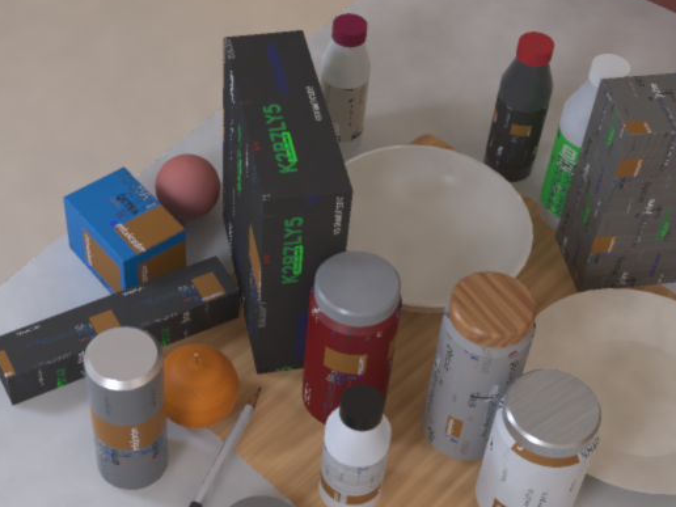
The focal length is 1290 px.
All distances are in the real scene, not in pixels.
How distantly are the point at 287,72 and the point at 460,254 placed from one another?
0.250m

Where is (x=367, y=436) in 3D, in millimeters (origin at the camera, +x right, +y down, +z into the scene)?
(20, 124, 876)

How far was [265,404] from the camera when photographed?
39.33 inches

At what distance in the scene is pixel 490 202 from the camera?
112.4 centimetres

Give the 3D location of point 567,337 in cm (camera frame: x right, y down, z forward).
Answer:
(18.5, 6.8, 105.2)

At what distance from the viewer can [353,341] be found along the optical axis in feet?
2.953

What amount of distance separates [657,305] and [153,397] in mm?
440

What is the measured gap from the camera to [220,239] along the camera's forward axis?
111.0cm

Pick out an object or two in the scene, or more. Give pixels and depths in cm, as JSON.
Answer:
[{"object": "bottle", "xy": [346, 79], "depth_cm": 112.2}, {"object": "ball", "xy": [187, 186], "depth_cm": 108.1}, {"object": "box", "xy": [279, 189], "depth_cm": 87.5}]

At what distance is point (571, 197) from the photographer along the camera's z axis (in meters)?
1.088

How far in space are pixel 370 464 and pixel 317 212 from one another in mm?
177

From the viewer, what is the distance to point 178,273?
1035 millimetres

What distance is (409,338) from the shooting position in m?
1.052

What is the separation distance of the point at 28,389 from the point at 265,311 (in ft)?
0.634

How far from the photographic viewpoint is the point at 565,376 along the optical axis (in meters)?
0.888
